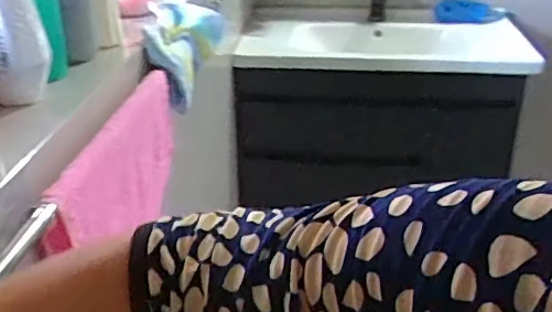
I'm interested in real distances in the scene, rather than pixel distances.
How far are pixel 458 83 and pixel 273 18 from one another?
604mm

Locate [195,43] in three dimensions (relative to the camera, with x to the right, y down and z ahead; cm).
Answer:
(-13.2, -18.5, 102.8)

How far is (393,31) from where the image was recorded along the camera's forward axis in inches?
76.78

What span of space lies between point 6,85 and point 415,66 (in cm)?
125.5

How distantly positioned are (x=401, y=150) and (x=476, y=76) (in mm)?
276

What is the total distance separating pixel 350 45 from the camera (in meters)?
1.805

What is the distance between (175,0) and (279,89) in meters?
0.416

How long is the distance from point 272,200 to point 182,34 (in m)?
0.811

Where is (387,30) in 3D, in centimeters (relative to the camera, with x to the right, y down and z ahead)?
(34.8, -39.3, 197.0)

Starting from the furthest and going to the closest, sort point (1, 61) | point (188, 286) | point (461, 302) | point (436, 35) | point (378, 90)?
point (436, 35) > point (378, 90) > point (1, 61) > point (188, 286) > point (461, 302)

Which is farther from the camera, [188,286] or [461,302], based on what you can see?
[188,286]

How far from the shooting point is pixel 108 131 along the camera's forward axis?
0.711 metres

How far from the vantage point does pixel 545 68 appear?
1646mm

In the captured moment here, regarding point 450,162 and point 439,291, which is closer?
point 439,291

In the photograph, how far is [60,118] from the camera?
711mm

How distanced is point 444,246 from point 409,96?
1.457 metres

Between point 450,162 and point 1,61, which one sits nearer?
point 1,61

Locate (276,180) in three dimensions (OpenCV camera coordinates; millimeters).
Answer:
(0, 67, 1735)

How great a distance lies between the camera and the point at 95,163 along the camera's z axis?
2.183ft

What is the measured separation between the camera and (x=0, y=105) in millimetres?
660

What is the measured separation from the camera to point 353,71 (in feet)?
5.500

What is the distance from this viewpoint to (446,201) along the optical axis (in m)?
0.259

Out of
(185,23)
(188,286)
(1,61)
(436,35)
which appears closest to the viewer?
(188,286)
